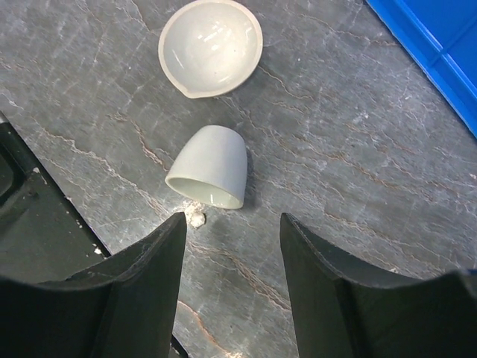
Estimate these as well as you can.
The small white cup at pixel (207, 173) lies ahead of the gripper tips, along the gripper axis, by 1.6 centimeters.
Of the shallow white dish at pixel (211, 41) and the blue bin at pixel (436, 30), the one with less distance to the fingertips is the shallow white dish.
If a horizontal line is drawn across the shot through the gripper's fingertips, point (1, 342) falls below it.
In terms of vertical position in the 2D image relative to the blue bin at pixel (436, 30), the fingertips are further down.
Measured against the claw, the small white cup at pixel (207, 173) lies left.
